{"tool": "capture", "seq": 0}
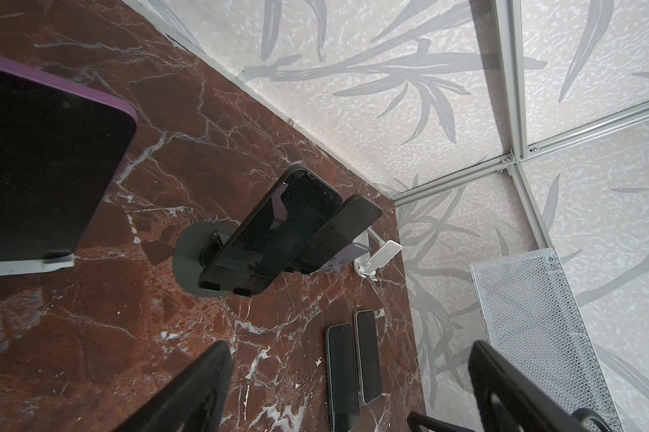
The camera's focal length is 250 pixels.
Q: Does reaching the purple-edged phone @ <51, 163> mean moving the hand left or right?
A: Confirmed: left.
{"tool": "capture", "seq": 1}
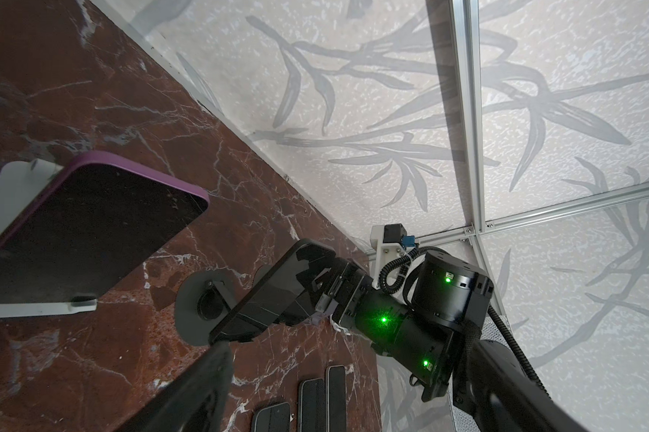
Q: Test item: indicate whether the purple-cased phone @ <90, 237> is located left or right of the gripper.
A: I'm going with left.
